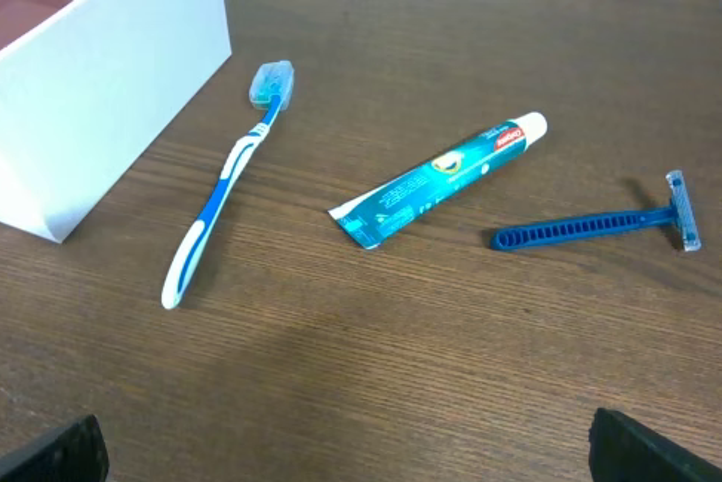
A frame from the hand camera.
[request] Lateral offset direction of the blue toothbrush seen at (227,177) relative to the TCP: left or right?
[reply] Left
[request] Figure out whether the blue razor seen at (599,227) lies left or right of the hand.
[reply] Right
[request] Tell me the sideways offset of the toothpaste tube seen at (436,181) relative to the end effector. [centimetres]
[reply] Right by 5.4 centimetres
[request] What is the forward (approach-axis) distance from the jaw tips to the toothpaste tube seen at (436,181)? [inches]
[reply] 7.3 inches
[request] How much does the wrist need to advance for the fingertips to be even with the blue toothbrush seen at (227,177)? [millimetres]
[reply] 188 millimetres
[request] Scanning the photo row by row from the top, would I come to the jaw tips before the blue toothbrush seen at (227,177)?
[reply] No
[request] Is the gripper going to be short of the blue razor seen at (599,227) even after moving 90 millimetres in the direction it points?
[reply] Yes
